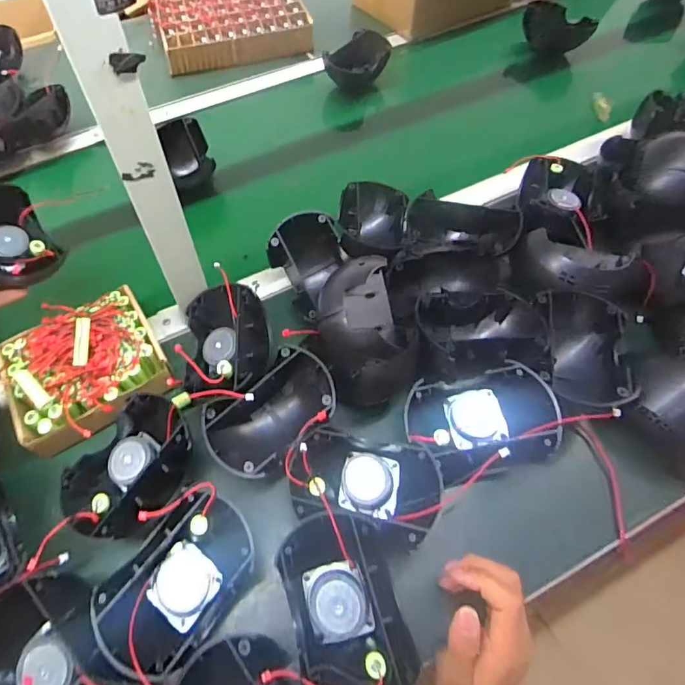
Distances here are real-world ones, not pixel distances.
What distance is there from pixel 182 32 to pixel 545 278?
2.716 ft

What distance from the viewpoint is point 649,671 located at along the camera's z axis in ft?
3.58

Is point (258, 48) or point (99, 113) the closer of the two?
point (99, 113)

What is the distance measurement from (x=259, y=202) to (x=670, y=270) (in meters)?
0.56

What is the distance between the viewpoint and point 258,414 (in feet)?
1.73

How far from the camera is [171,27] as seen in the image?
0.86m

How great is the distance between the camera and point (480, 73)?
93.5cm

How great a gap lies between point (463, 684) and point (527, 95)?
0.98 metres

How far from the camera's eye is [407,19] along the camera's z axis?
2.951ft

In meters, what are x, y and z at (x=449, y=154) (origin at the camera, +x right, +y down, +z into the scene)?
(0.231, -0.418, 1.026)

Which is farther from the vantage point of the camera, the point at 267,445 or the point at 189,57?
the point at 189,57

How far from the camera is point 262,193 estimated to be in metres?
0.76

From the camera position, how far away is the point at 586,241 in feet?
1.91

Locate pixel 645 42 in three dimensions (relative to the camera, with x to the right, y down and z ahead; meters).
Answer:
(0.648, -0.655, 1.035)

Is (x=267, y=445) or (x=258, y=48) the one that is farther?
(x=258, y=48)

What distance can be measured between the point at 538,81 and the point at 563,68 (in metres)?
0.05

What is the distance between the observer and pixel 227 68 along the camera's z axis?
0.87 m

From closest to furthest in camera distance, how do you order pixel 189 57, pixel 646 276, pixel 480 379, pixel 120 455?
pixel 120 455, pixel 480 379, pixel 646 276, pixel 189 57

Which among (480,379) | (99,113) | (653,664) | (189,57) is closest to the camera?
(99,113)

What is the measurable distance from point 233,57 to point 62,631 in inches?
36.83

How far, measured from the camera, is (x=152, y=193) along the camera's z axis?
0.39 meters

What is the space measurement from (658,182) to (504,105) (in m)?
0.46

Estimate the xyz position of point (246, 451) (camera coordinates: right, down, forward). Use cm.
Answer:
(-10.1, 10.9, 49.3)
